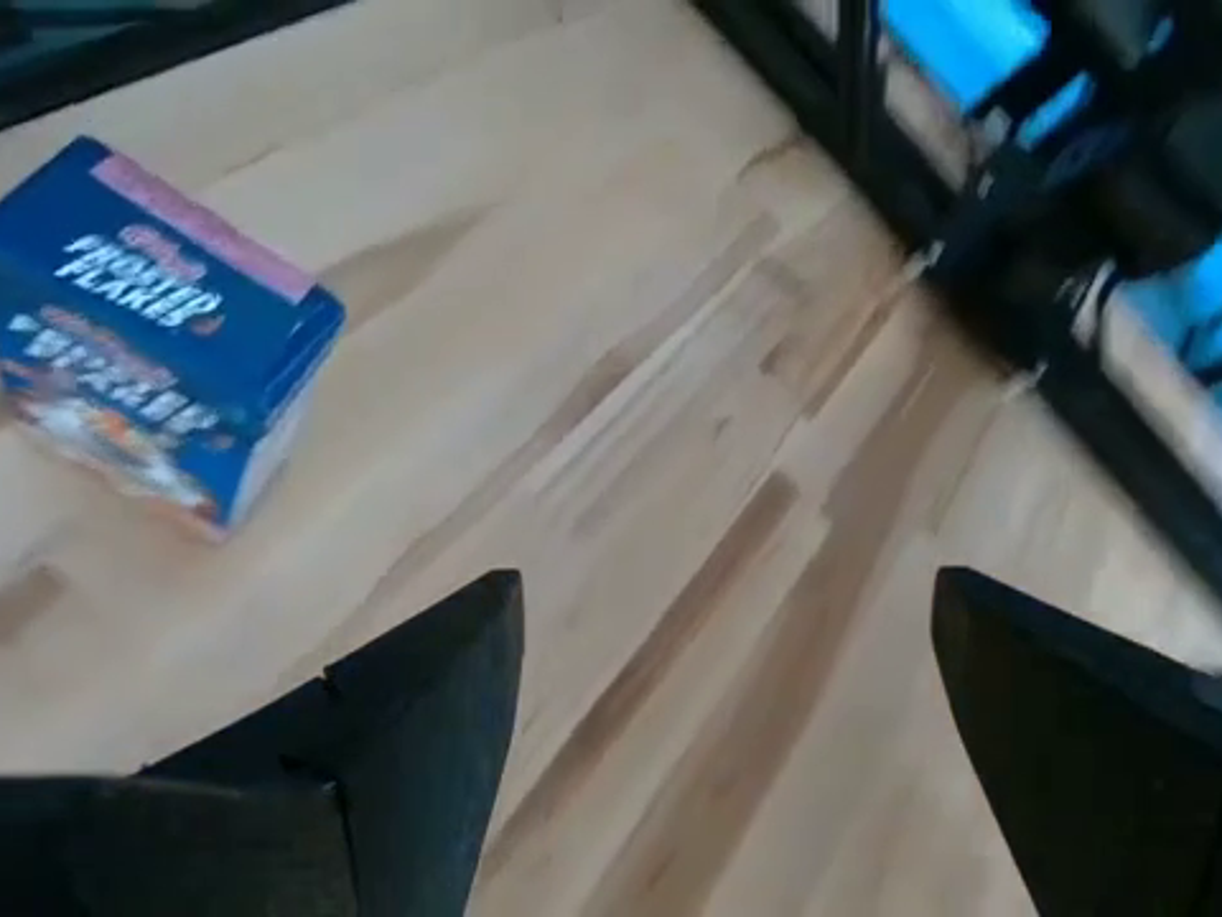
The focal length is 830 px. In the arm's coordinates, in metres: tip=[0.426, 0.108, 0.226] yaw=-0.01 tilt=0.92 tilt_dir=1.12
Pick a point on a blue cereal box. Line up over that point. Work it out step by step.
Blue cereal box: pixel (161, 327)
Spot straight below the gripper: (368, 758)
Offset right in the picture ≈ -0.086 m
Offset up in the picture ≈ 0.080 m
Picture right, in the arm's axes = (cos(yaw), sin(yaw)) = (cos(-0.01), sin(-0.01)) = (1.000, -0.010)
Picture up, in the arm's axes = (-sin(yaw), cos(yaw)) = (0.010, 1.000)
Move = offset right × picture right + offset up × picture up = -0.086 × (1.000, -0.010) + 0.080 × (0.010, 1.000) = (-0.085, 0.081) m
Goal = tip + move = (0.426, 0.108) + (-0.085, 0.081) = (0.341, 0.189) m
Distance to move = √((-0.085)² + 0.081²) = 0.117 m
Already lined up (within 0.02 m)? 0.117 ≥ 0.02, so no
